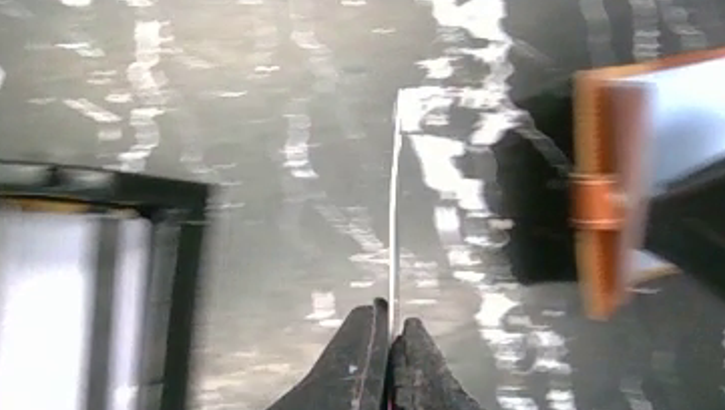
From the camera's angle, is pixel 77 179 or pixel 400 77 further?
pixel 400 77

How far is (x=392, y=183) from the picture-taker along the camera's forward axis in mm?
388

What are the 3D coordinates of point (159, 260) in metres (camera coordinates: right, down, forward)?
(-0.077, 0.021, 0.334)

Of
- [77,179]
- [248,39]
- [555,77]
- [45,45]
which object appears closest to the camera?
[77,179]

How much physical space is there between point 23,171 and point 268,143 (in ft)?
0.365

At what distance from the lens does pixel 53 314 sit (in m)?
0.328

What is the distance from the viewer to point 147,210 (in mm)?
320

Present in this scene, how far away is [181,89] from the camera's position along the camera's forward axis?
0.361 meters

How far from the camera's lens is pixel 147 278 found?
335 mm

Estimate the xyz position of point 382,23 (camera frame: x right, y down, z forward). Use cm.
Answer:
(0.9, -8.0, 38.4)

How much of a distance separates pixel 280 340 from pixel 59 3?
0.536ft

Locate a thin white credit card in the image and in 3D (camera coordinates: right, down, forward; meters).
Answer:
[394,195], at (0.015, -0.004, 0.388)

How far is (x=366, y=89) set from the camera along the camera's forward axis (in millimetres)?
383

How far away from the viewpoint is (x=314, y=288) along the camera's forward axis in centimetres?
37.9

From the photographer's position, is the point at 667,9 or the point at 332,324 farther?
the point at 667,9

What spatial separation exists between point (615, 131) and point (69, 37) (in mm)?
224

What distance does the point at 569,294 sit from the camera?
16.34 inches

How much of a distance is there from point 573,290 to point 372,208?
0.110 meters
